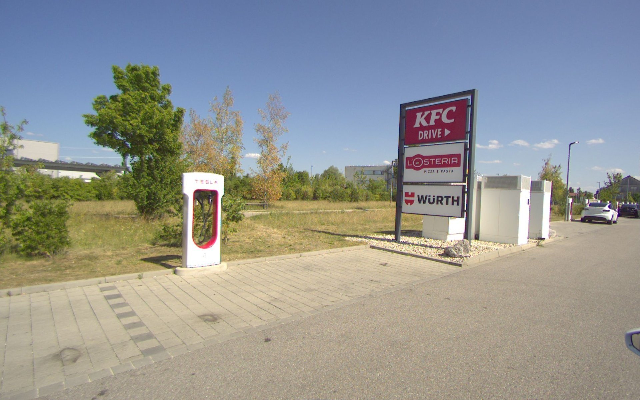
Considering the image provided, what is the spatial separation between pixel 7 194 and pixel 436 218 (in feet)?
36.4

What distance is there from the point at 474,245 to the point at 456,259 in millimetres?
1999

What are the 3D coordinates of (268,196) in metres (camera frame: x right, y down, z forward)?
(-4.52, -0.48, 27.45)

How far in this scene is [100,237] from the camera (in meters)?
8.46

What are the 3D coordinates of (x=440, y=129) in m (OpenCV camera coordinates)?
(3.46, -2.07, 9.65)

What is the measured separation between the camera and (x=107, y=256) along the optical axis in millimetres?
7088

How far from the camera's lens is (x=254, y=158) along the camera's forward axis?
2663cm

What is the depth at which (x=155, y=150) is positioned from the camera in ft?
38.7

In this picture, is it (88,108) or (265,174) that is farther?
(265,174)

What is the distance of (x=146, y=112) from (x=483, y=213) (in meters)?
11.7

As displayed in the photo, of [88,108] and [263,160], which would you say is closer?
[88,108]

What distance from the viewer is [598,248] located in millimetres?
10936

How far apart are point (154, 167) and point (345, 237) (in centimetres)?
694

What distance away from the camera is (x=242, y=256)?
7.51m

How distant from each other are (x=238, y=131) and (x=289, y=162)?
44.4 feet

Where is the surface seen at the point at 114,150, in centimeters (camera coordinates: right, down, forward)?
(-684, -165, 1078)

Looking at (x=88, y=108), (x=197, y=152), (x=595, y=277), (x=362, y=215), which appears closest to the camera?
(x=595, y=277)

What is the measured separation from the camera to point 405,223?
55.6ft

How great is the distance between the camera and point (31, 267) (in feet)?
19.5

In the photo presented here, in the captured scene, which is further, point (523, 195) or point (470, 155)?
point (523, 195)

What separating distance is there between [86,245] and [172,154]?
208 inches

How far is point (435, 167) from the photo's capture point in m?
9.73

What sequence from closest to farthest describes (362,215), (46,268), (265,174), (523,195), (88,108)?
(46,268) < (88,108) < (523,195) < (362,215) < (265,174)
